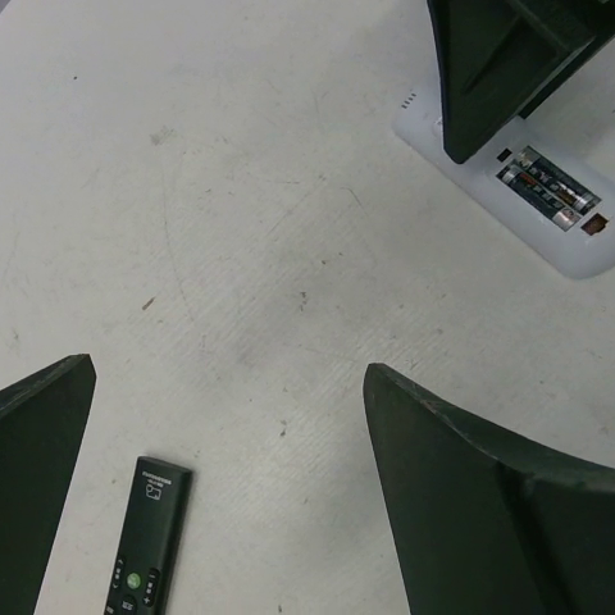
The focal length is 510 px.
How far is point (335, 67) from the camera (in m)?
0.34
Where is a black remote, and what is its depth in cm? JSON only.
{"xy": [146, 536], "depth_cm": 30.9}
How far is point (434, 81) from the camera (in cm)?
30.4
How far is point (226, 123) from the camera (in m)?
0.36
